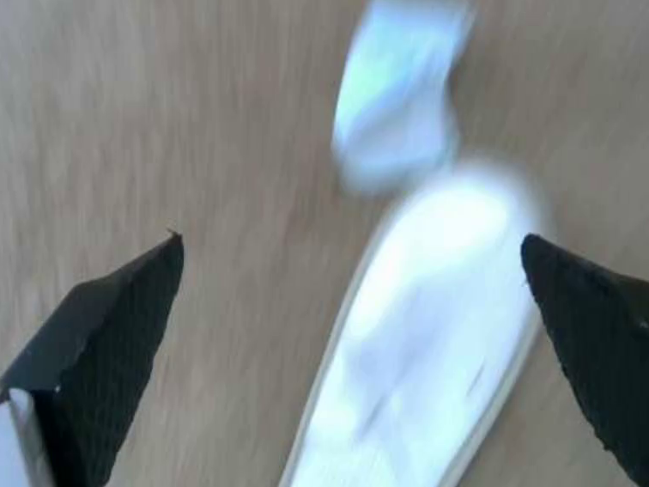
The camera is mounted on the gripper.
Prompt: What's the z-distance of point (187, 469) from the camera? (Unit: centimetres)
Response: 27.9

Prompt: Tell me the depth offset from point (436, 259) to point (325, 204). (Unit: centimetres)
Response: 5.5

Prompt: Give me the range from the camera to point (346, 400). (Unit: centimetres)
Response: 24.1

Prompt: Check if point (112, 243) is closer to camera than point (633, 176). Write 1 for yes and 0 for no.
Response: 0

